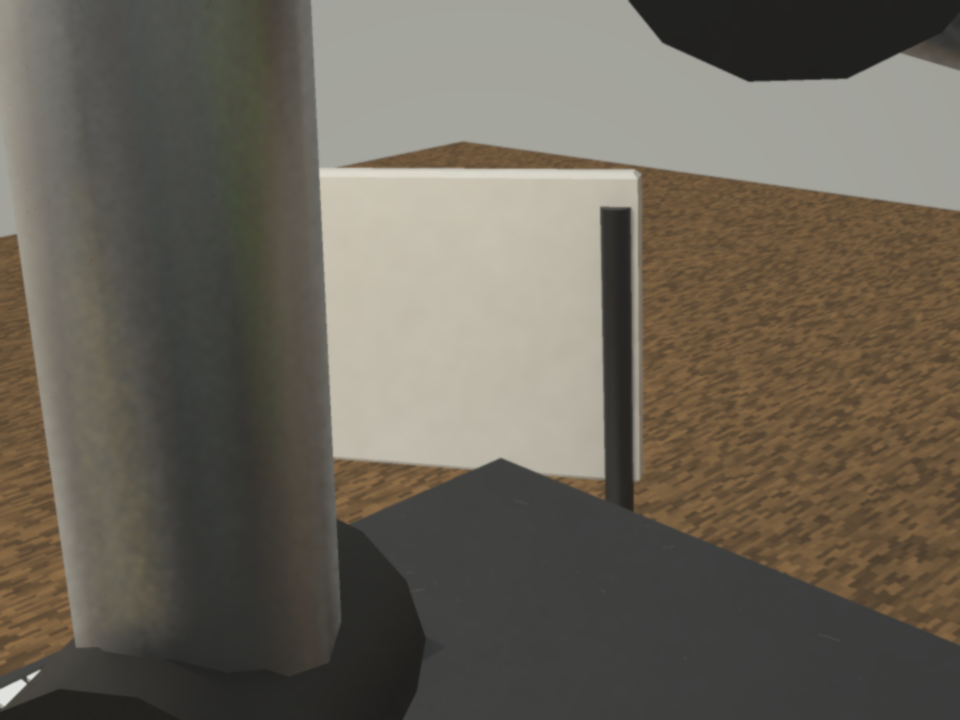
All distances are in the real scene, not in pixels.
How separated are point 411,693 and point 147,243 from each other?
0.565ft

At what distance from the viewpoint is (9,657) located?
191.3cm

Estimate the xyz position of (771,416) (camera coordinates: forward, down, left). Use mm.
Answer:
(2655, 125, -647)

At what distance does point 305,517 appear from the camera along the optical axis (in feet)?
0.928

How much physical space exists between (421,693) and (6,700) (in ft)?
0.661

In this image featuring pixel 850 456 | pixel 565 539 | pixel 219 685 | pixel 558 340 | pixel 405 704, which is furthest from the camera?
pixel 850 456

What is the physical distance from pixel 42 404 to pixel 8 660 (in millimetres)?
1822

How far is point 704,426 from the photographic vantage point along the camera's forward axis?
8.606 feet

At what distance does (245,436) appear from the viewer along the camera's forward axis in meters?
0.263

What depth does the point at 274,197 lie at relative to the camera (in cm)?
25.2

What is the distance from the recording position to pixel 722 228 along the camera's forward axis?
4232 millimetres

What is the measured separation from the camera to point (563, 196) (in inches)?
42.38

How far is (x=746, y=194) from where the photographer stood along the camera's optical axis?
15.458 ft

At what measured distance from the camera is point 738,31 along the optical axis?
246mm

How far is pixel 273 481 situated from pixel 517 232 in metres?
0.847

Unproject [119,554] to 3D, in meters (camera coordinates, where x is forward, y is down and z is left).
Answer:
(0.269, 0.044, 0.081)

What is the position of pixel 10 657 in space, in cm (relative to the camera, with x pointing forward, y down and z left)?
(191.3, 47.6, 75.1)

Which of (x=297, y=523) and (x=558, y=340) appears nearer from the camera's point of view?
(x=297, y=523)

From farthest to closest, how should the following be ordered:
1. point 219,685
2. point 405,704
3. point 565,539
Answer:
point 565,539 > point 405,704 > point 219,685

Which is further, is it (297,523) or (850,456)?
(850,456)

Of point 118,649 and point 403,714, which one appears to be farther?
point 403,714

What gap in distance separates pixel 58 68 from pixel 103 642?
0.433 feet

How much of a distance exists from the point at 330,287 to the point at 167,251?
93.8 centimetres
